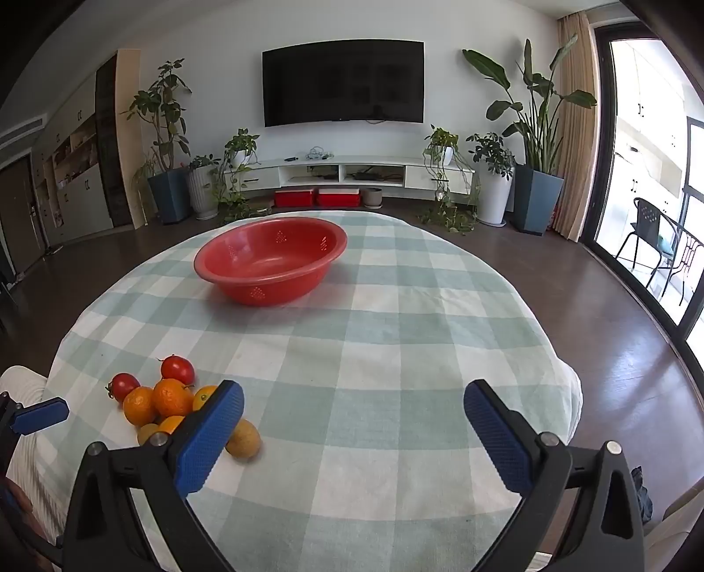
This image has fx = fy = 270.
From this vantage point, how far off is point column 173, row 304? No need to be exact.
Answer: about 31 centimeters
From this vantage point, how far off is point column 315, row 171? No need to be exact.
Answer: about 213 centimeters
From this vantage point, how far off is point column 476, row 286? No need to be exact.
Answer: about 34 centimeters
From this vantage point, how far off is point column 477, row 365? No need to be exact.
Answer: about 23 centimeters
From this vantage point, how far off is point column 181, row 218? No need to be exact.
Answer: about 217 centimeters
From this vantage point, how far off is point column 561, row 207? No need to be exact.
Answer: about 176 centimeters
